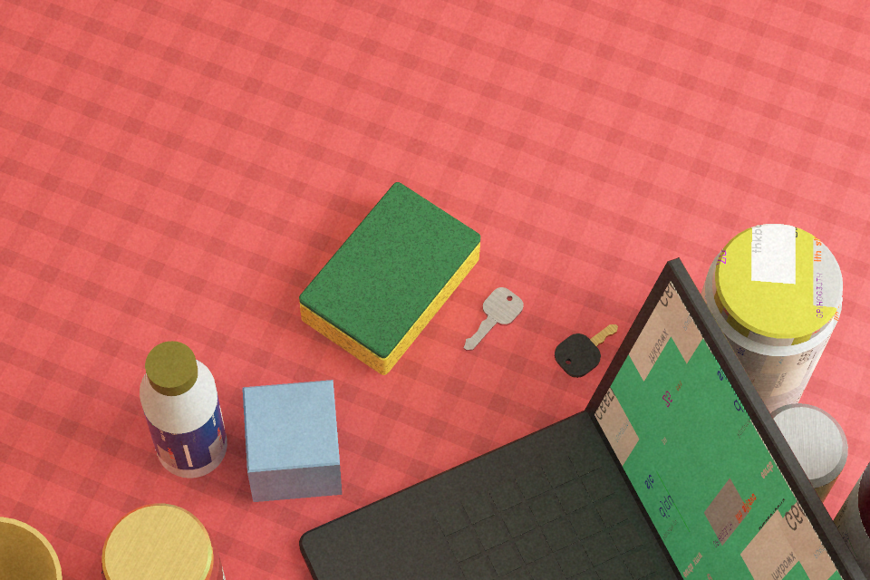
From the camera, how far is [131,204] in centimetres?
133.8

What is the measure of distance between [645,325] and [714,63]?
1.032 ft

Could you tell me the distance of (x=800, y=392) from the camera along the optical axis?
1239 millimetres

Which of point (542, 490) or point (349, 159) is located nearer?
point (542, 490)

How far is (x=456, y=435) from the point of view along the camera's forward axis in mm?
1268

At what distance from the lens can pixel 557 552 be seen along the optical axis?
122.3 cm

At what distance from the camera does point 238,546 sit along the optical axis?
1.23 meters

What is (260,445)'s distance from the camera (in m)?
1.20

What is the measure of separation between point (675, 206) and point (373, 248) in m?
0.22

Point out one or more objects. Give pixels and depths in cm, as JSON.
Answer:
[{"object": "key", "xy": [496, 314], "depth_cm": 130.4}, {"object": "block", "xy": [292, 440], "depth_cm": 120.4}]

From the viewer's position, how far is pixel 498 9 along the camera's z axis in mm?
1413

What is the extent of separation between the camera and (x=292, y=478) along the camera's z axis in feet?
3.98

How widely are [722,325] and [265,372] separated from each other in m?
0.31

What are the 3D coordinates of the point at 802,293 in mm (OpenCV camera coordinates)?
(217, 2, 1148)

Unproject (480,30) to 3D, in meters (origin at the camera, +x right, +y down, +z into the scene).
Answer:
(0.033, -0.187, 1.405)

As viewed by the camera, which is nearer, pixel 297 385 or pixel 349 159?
pixel 297 385

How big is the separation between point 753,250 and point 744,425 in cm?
12.9

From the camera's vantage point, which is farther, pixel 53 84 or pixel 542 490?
pixel 53 84
